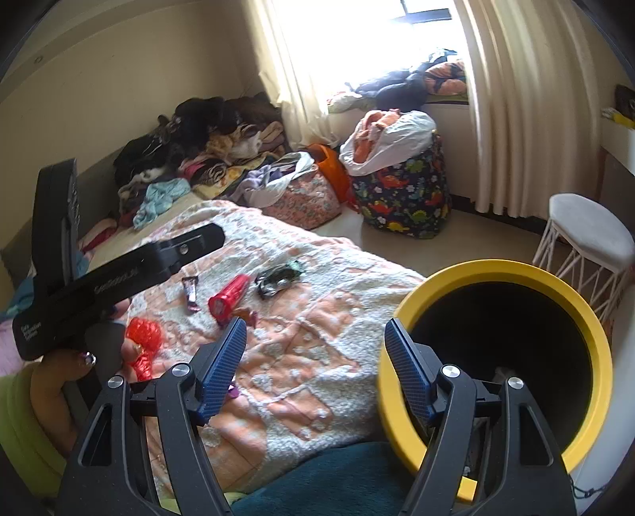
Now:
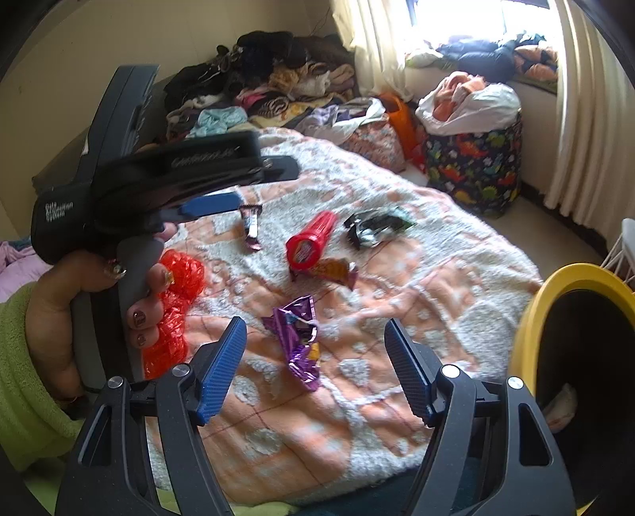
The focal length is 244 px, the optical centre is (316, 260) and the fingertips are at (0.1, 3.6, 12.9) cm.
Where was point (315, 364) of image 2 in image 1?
[236, 381]
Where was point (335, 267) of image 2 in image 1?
[245, 314]
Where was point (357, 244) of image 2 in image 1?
[262, 295]
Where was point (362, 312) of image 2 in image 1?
[263, 342]
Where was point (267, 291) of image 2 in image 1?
[205, 338]
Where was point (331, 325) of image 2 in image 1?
[245, 353]
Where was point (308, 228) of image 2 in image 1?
[223, 290]
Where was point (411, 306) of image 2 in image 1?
[296, 332]
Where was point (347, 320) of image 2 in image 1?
[254, 348]
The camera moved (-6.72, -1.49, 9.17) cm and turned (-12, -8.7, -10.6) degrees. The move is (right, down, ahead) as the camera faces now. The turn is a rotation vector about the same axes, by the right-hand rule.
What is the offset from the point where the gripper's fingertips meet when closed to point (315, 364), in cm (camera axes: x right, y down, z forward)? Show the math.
Same point in image 1: (236, 381)
Lens distortion: too large to triangulate
Depth ≈ 16.0 cm
Right of the camera ≈ -0.1 cm
Down from the camera ≈ 7.3 cm
From the fingertips = (right, down, depth) − fingertips = (-0.1, 7.3, 16.0) − (0.1, 3.6, 12.9) = (-0.2, 3.7, 3.1) cm
Between the fingers? no
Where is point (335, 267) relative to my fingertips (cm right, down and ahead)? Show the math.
Same point in image 1: (245, 314)
Lens distortion: too large to triangulate
Depth ≈ 21.8 cm
Right of the camera = (x − centre x) × depth / focal length = (335 − 316) × 21.8 / 244 = 1.7 cm
Down from the camera = (y − centre y) × depth / focal length = (267 − 260) × 21.8 / 244 = 0.6 cm
From the fingertips = (right, down, depth) − fingertips = (1.7, 0.6, 21.8) − (0.1, 3.6, 12.9) = (1.6, -3.0, 8.9) cm
Between the fingers? no
